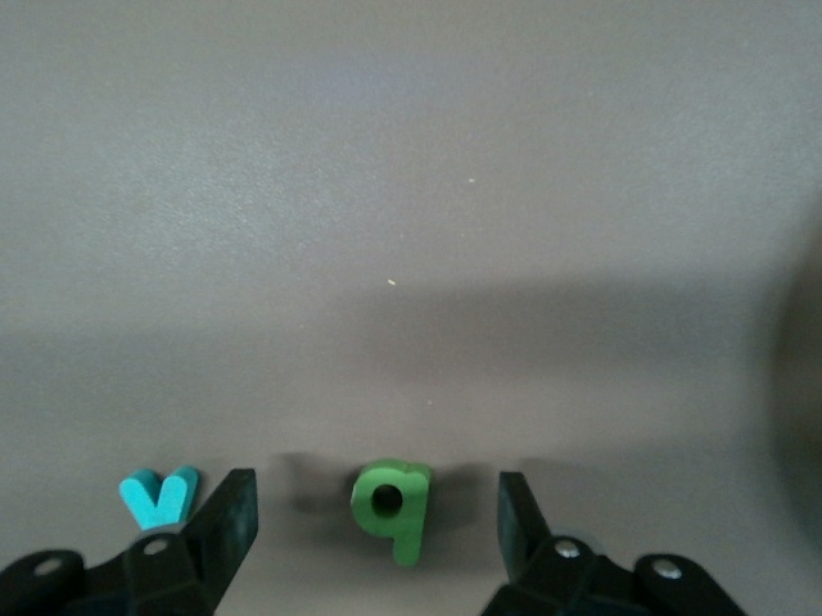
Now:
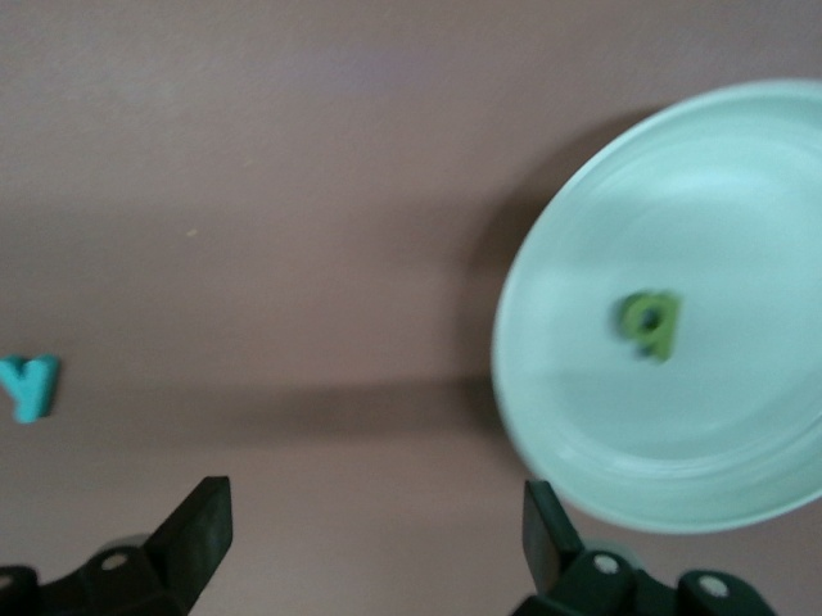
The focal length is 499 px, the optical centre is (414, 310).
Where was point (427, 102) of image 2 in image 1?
[716, 81]
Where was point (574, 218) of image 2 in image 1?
out of view
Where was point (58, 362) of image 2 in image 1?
[198, 476]
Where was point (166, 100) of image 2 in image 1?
[365, 112]
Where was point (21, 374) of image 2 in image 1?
[157, 498]
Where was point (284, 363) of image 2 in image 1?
[515, 465]
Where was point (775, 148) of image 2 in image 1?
out of view
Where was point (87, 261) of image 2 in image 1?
[250, 332]
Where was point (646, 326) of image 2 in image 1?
out of view
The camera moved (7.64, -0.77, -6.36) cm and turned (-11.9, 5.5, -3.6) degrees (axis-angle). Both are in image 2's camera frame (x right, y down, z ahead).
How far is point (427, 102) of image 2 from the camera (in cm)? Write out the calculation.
Match in image 1: (716, 81)
Lens distortion: small
Without the rotation = (716, 81) rotated by (11.9, -5.5, 3.6) degrees = (703, -21)
Shift in x = 703 − 427 = 276 px
Pixels from centre = 703 − 414 = 289 px
Depth = (focal length × move right − pixels from centre × move ahead) ÷ shift = (499 × 7.64 − 289 × (-6.36)) ÷ 276 = (3812.36 − (-1838.04)) ÷ 276 = 5650.4 ÷ 276 = 20.5 cm
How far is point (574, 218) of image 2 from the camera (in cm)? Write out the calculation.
Match in image 1: out of view, so can't triangulate
Depth by eye ≈ 20.6 cm
